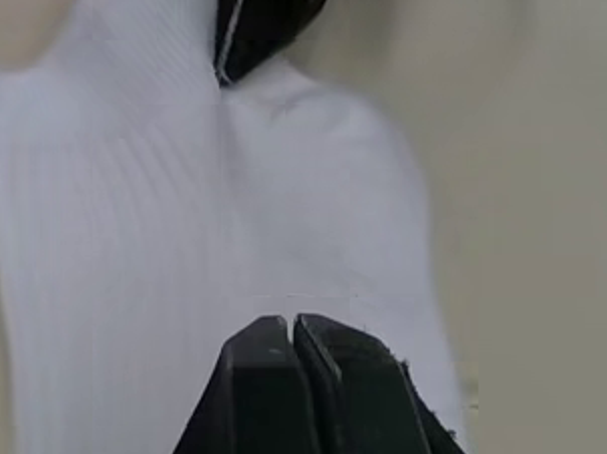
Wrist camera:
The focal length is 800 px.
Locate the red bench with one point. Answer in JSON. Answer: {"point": null}
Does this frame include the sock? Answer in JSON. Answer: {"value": true}
